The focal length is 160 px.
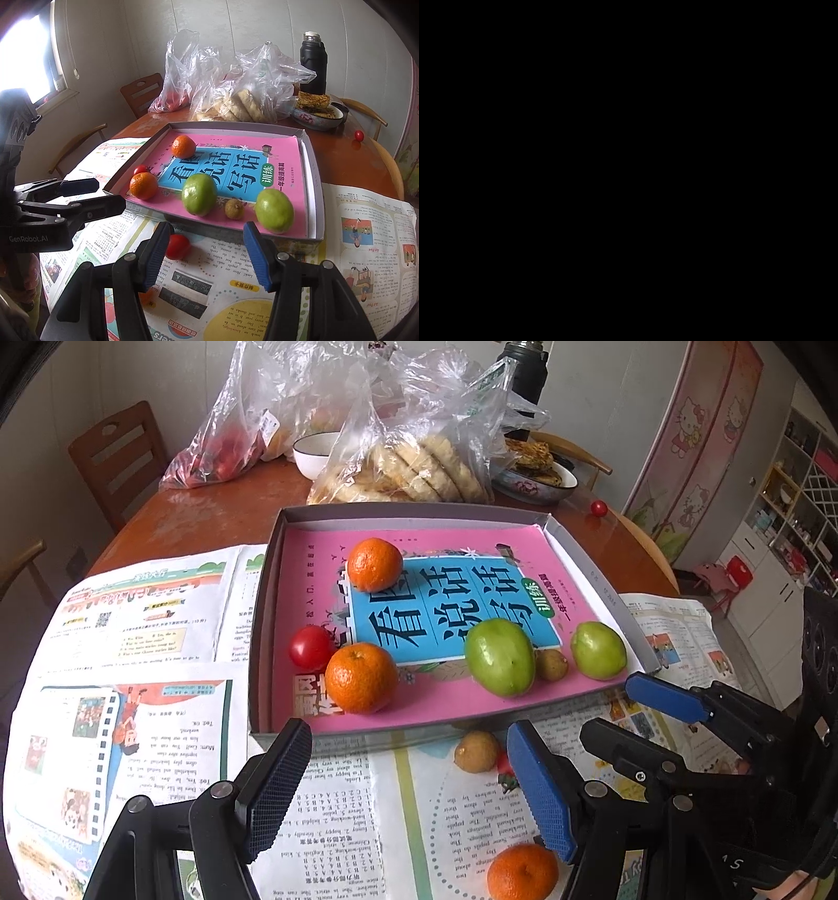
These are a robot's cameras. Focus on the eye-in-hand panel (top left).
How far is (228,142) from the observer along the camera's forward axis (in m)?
0.31

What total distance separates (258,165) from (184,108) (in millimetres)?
431

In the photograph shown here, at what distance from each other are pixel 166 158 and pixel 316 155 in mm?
301

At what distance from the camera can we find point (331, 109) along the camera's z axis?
13.33 inches

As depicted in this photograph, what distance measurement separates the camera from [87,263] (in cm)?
6.2

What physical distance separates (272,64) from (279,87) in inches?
2.51

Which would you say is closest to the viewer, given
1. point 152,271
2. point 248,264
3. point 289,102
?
point 152,271

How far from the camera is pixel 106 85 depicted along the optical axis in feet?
2.81

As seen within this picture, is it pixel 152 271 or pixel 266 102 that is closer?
pixel 152 271

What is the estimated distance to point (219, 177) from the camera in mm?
240

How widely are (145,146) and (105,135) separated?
3.173ft

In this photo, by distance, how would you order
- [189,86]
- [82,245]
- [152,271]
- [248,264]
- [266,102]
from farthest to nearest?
[189,86] > [266,102] > [82,245] > [248,264] > [152,271]

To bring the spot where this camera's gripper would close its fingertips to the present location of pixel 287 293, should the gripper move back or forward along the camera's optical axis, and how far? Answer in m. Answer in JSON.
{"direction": "back", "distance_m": 0.080}

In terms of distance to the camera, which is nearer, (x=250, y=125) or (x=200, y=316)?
(x=200, y=316)

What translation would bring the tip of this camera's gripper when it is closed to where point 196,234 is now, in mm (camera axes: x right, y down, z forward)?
(-15, 25, 59)

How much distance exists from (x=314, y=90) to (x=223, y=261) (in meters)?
0.57

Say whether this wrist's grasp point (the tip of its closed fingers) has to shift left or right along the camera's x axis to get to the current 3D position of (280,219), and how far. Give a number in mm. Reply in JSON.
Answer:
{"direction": "right", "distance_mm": 69}

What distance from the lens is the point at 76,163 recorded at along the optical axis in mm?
790

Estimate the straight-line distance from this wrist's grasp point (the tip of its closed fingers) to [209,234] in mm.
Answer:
49

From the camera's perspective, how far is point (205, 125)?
336 mm

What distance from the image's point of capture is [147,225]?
209 millimetres

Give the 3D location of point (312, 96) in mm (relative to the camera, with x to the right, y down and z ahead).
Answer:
(297, -245, 336)

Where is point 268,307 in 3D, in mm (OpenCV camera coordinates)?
(59, 122, 115)

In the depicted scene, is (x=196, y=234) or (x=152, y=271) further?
(x=196, y=234)

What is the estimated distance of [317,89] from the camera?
377mm

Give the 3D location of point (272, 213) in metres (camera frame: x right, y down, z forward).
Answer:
(0.063, 0.030, 0.146)

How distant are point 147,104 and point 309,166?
1.19 m
